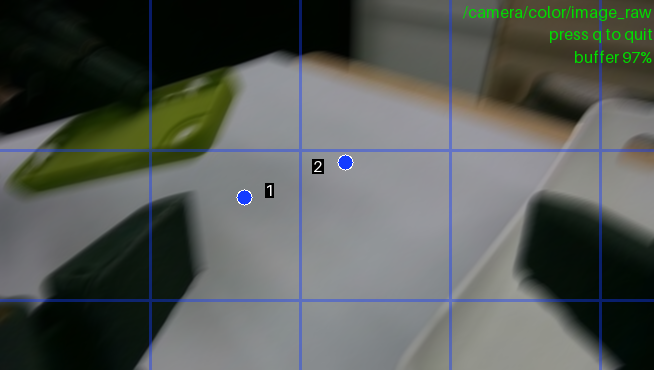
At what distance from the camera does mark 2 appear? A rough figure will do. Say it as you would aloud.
Thirty-seven centimetres
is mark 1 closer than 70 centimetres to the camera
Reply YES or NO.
YES
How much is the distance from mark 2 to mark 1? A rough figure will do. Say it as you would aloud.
Twelve centimetres
